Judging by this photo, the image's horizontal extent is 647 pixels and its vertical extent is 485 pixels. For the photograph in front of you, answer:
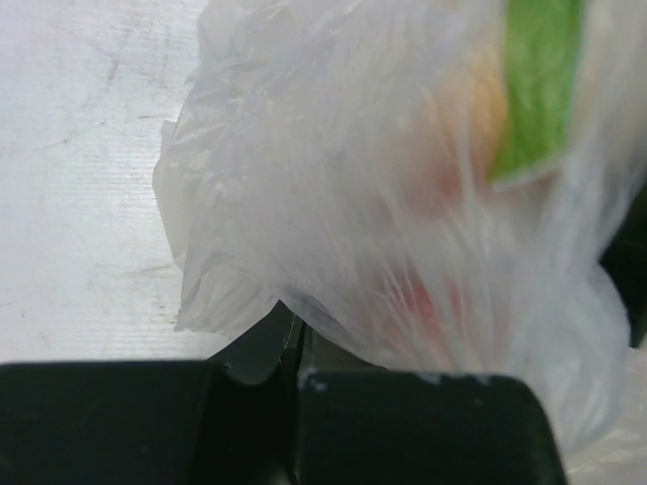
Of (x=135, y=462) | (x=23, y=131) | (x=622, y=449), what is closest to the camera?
(x=135, y=462)

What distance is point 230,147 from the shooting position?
23.4 centimetres

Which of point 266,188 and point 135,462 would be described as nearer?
point 135,462

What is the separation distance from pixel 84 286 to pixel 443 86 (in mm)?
251

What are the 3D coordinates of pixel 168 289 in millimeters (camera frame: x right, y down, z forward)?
(-92, 25, 238)

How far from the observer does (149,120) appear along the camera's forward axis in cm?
23.2

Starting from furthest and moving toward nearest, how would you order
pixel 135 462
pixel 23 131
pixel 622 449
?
pixel 622 449
pixel 23 131
pixel 135 462

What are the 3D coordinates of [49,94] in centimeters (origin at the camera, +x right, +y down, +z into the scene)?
(-15.3, -8.6, 22.1)

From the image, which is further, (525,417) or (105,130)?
(105,130)

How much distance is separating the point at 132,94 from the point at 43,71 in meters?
0.048

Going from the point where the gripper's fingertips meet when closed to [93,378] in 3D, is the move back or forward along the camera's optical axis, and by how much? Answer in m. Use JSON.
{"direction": "back", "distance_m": 0.117}

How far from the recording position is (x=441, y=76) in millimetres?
254

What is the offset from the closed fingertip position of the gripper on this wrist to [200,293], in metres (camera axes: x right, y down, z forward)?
(-0.067, 0.011, 0.088)

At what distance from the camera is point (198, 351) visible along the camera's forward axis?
24.3 centimetres

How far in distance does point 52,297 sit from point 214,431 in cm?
23.6

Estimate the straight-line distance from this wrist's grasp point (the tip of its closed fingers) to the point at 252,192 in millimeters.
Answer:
102

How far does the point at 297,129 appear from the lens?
0.789 ft

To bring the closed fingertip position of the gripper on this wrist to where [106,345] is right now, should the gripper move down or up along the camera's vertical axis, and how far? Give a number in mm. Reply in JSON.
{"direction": "down", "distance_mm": 41}

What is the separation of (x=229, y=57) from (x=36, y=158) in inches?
4.88

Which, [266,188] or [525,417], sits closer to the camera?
[525,417]

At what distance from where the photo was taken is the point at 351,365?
0.250ft

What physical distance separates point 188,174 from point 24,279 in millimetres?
109

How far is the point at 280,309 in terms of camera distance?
112 millimetres

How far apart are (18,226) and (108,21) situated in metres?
0.127

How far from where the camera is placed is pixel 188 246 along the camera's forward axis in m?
0.237

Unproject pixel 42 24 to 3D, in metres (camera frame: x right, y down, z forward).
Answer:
(-0.155, -0.124, 0.219)

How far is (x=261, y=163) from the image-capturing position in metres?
0.235
